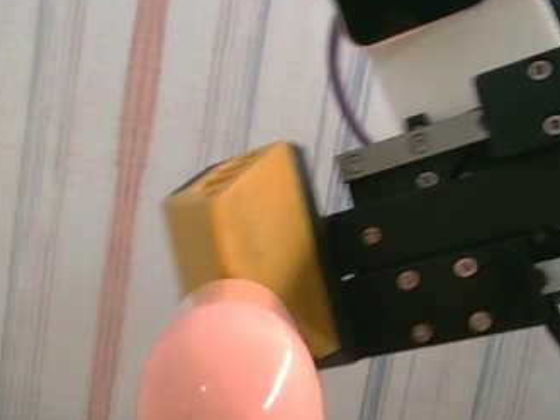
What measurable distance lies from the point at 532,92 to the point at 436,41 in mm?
32

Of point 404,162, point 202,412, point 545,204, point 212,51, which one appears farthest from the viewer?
point 212,51

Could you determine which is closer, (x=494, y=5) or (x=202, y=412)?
(x=202, y=412)

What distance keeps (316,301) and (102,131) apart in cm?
57.8

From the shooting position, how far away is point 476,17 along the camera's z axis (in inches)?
7.38

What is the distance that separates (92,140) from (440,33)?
58.2cm

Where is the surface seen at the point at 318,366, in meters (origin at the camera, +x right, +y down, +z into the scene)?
(0.011, 0.045, 0.191)

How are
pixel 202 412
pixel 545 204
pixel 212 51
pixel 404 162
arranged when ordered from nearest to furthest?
pixel 202 412 → pixel 545 204 → pixel 404 162 → pixel 212 51

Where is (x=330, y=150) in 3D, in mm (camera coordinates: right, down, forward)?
(51, -61, 705)

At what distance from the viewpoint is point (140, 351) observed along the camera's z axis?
73.4 cm

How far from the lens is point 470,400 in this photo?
0.725 m

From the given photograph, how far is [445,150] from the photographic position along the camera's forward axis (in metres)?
0.189

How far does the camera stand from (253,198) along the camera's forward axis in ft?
0.521

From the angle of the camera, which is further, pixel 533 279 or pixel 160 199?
pixel 160 199

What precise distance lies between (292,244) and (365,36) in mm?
62

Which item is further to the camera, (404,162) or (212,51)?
(212,51)

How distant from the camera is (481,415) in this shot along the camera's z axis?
0.727m

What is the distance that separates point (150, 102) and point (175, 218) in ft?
1.941

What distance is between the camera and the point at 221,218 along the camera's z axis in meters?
0.142

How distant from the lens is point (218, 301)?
78 mm

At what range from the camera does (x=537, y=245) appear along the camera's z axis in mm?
181

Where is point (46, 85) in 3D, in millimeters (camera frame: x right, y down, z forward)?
(-255, -135, 712)
